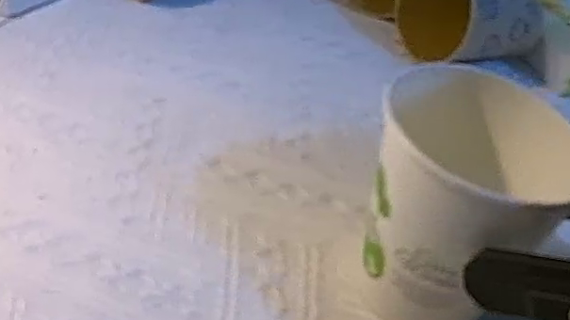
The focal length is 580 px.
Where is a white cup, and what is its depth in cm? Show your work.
Pixel: (483, 165)
Opposite edges: (364, 280), (533, 93)
Size in pixels = √((533 - 364)² + (280 - 93)²) = 252 px
Physical size ≈ 9.3 cm
Depth = focal length · physical size / size in pixels = 580 · 9.3 / 252 = 21.4 cm
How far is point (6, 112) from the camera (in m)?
0.255
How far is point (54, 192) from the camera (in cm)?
22.6
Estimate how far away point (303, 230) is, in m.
0.242
